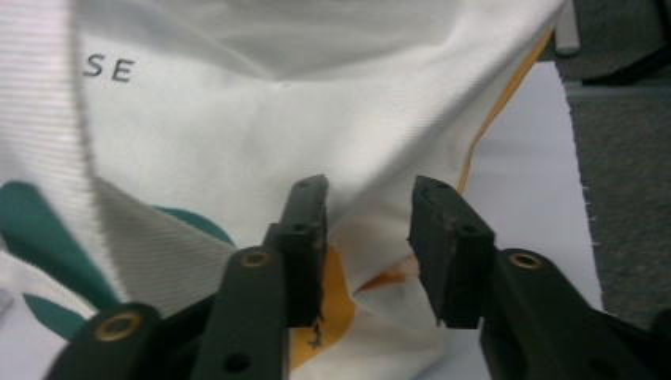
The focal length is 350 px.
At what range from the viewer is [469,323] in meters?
0.079

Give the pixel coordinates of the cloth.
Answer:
[238,102]

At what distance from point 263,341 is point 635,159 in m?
1.198

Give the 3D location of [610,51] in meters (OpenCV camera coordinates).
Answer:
(0.944, -0.474, 1.172)

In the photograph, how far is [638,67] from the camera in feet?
3.330

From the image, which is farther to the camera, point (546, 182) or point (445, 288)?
point (546, 182)

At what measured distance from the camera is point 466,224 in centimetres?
7.7

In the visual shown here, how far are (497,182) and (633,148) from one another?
990 mm

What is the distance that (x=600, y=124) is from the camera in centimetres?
100.7

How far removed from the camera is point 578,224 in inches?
8.59

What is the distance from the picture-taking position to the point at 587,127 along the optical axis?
1009 millimetres

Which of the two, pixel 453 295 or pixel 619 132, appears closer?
pixel 453 295

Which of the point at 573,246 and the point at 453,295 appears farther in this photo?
the point at 573,246

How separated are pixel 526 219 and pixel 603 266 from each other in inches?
29.61

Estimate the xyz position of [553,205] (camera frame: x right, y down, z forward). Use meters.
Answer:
(0.147, 0.010, 0.230)

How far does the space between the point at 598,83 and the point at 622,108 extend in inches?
4.90

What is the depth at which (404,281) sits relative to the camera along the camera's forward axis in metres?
0.173

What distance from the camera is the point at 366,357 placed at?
186mm
